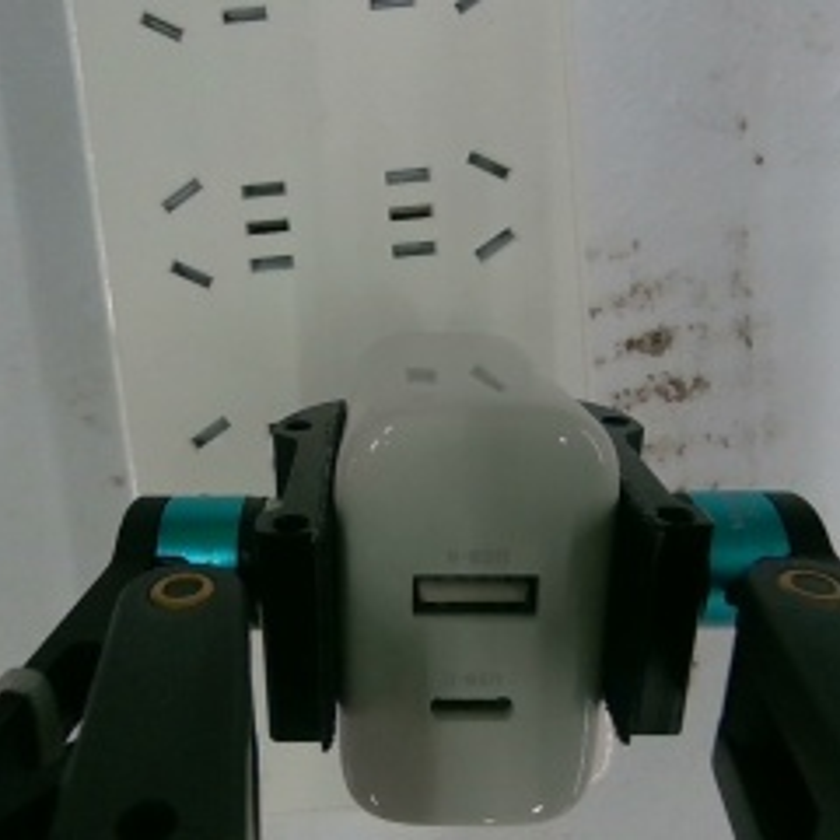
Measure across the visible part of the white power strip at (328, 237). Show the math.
Real size ~ 8.2 cm
Endpoints: (106, 250), (570, 223)
Apparent size = sqrt((570 - 106)**2 + (250 - 223)**2) = 465 px
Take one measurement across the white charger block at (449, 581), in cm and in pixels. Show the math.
Real size ~ 2.8 cm
Endpoints: (344, 581), (603, 581)
Apparent size = 603 - 344 = 259 px
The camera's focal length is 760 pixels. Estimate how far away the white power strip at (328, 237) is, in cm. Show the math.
Distance = focal length * real size / apparent size = 760 * 8.2 / 465 = 13.4 cm
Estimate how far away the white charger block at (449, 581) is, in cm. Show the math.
Distance = focal length * real size / apparent size = 760 * 2.8 / 259 = 8.2 cm
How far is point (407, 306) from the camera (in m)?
0.14
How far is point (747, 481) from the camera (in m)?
0.17
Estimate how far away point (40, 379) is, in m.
0.16
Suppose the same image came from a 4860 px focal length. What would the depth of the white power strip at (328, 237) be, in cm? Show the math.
Distance = focal length * real size / apparent size = 4860 * 8.2 / 465 = 85.7 cm
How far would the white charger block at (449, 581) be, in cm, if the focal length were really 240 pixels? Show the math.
Distance = focal length * real size / apparent size = 240 * 2.8 / 259 = 2.6 cm
